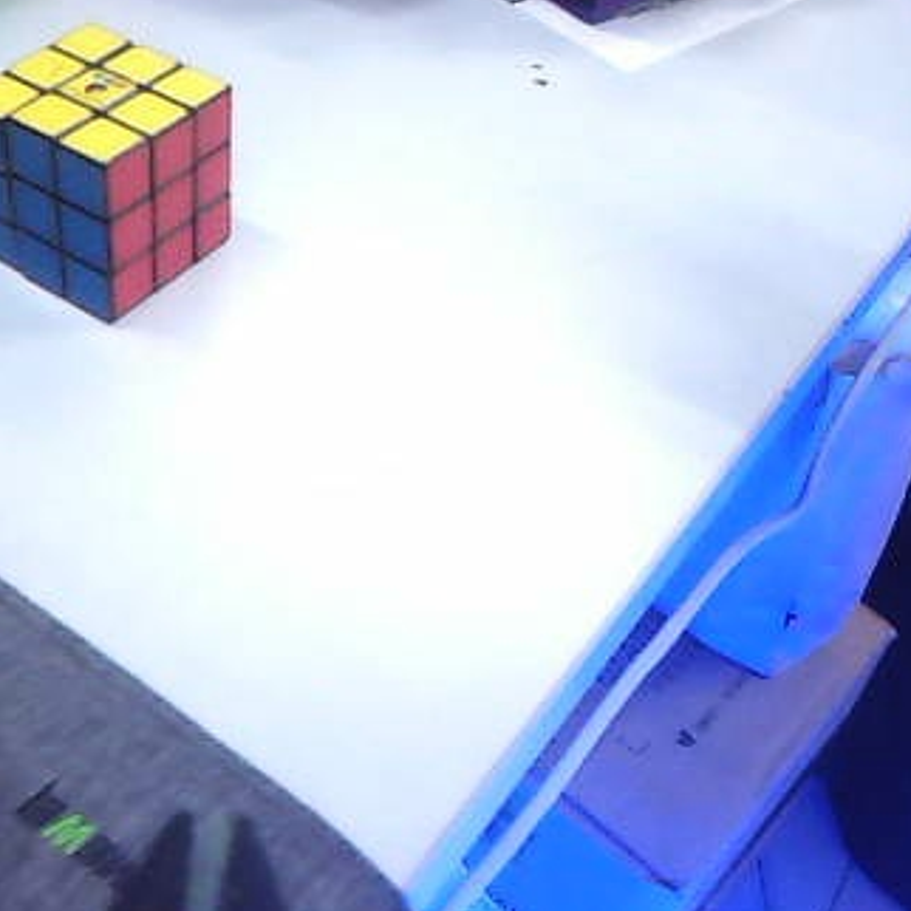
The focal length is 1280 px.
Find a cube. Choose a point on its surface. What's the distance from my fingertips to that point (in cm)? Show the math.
Where the fingertips would meet: at (209, 835), depth ≈ 9.5 cm
Cube: at (94, 145), depth ≈ 35.1 cm
Ahead = object depth - fingertip depth = 35.1 - 9.5 = 25.6 cm
Right of the fingertips ≈ -5.6 cm
Down from the fingertips ≈ -8.6 cm
Straight-line distance = √(ahead² + right² + down²) = √(25.6² + (-5.6)² + (-8.6)²) = 27.6 cm
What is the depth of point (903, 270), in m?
0.462
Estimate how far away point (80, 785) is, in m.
0.247
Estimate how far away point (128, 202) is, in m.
0.362
